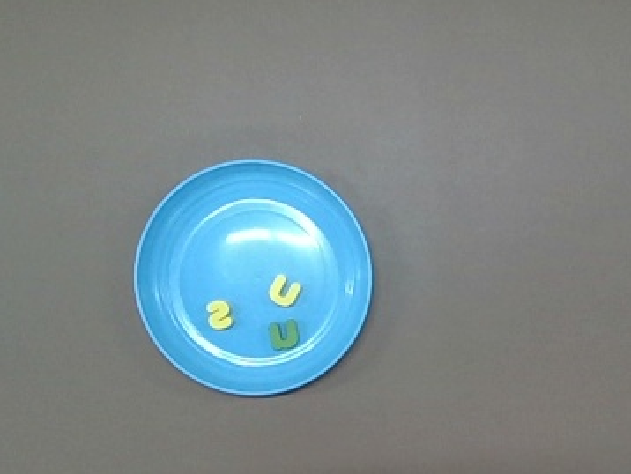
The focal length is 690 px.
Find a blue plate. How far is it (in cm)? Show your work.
Position in the image: (251, 254)
Opposite edges: (136, 278), (371, 278)
Size in pixels = 371 - 136 = 235 px
Real size ≈ 19.6 cm
Distance from the camera = focal length · real size / size in pixels = 690 · 19.6 / 235 = 57.5 cm
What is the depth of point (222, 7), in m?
0.590
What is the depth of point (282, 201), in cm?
59.2
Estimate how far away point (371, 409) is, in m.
0.608
